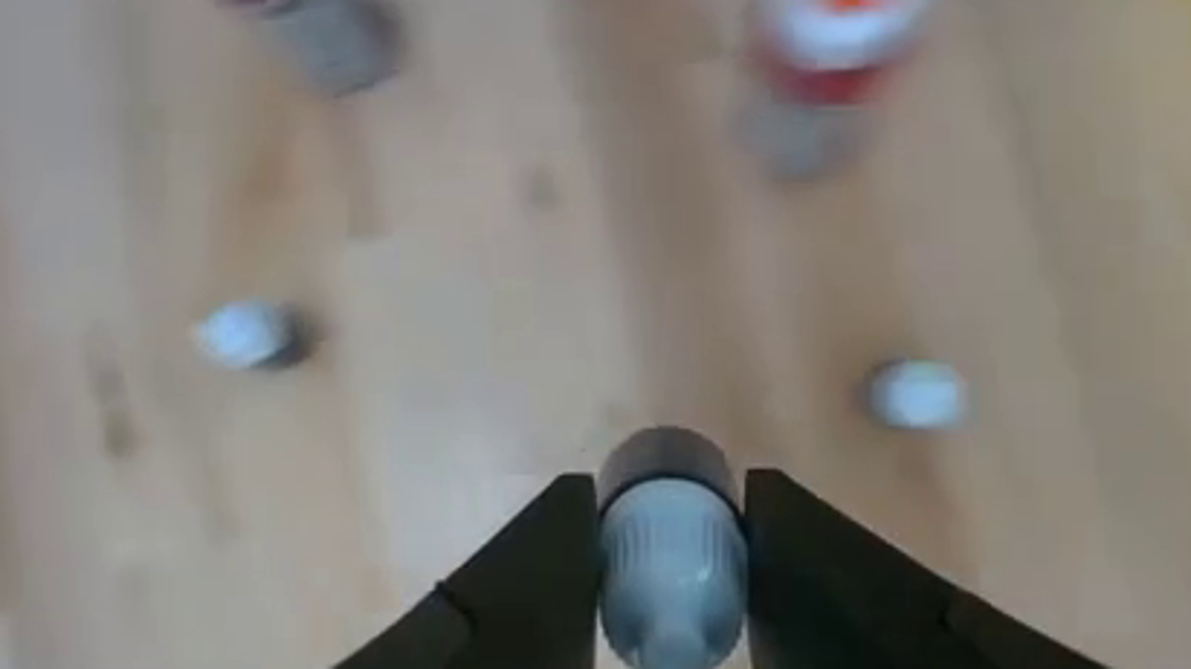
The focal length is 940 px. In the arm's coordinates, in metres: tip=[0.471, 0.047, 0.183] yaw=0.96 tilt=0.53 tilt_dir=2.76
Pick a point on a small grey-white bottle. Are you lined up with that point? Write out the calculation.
Small grey-white bottle: at (670, 548)
Going straight down, the gripper lands at: (679, 519)
Offset right in the picture ≈ 0.000 m
Offset up in the picture ≈ -0.002 m
Picture right, in the arm's axes = (cos(yaw), sin(yaw)) = (cos(0.96), sin(0.96)) = (0.574, 0.819)
Picture up, in the arm's axes = (-sin(yaw), cos(yaw)) = (-0.819, 0.574)
Move = offset right * picture right + offset up * picture up = 0.000 * (0.574, 0.819) + (-0.002) * (-0.819, 0.574) = (0.002, -0.001) m
Target = tip + move = (0.471, 0.047) + (0.002, -0.001) = (0.473, 0.046) m
Length of the move = sqrt(0.002^2 + (-0.001)^2) = 0.002 m
Lined up (within 0.02 m)? 0.002 < 0.02, so yes
